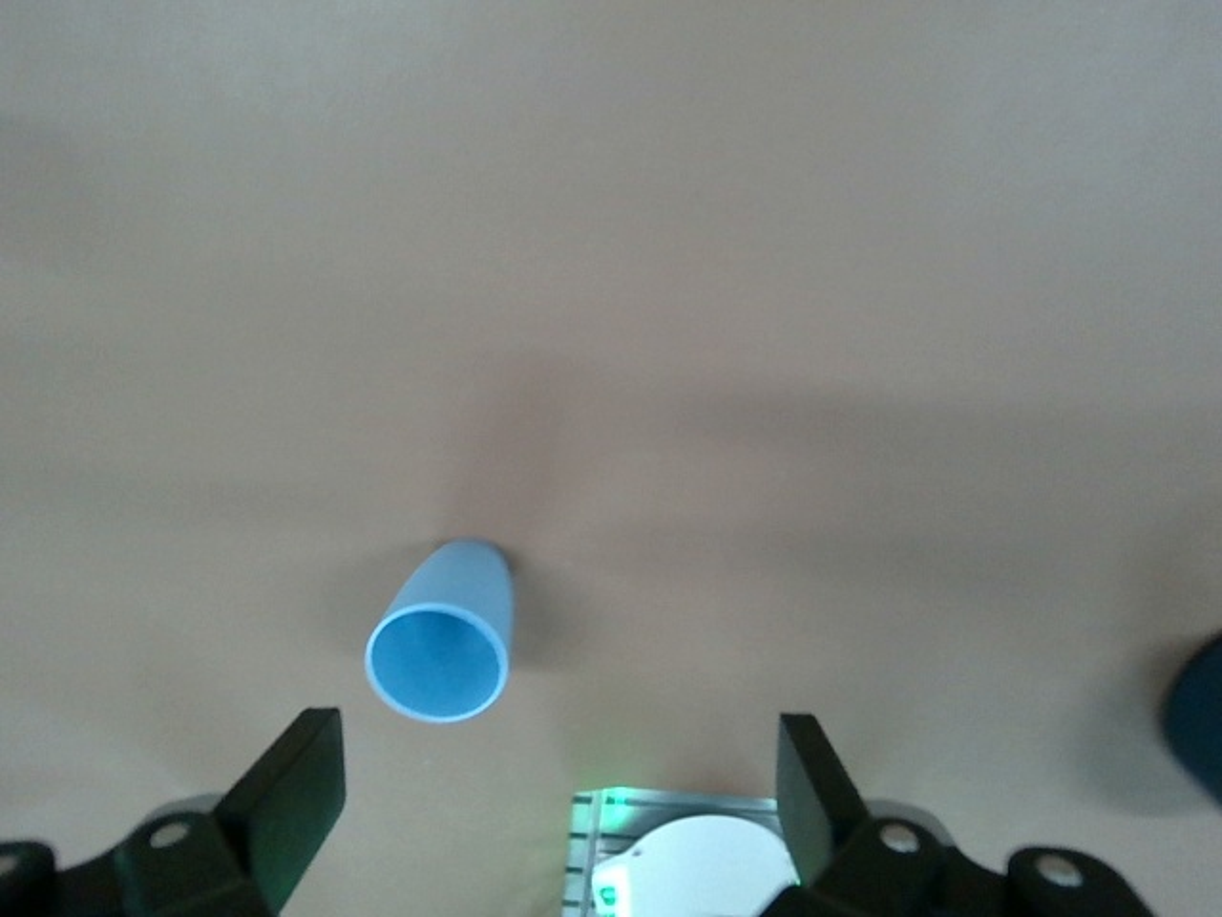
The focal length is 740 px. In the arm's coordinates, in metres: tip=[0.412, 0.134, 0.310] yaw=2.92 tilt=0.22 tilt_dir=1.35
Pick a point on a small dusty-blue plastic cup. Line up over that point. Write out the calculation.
Small dusty-blue plastic cup: at (443, 639)
Where the gripper would land: (591, 386)
Offset right in the image ≈ -0.097 m
Offset up in the image ≈ -0.154 m
Image right, in the arm's axes = (cos(yaw), sin(yaw)) = (cos(2.92), sin(2.92)) = (-0.976, 0.220)
Image up, in the arm's axes = (-sin(yaw), cos(yaw)) = (-0.220, -0.976)
Move = offset right × image right + offset up × image up = -0.097 × (-0.976, 0.220) + (-0.154) × (-0.220, -0.976) = (0.129, 0.129) m
New position = tip + move = (0.412, 0.134) + (0.129, 0.129) = (0.541, 0.263) m
Distance to move = √(0.129² + 0.129²) = 0.182 m
Lined up to begin with (within 0.02 m)? 0.182 ≥ 0.02, so no
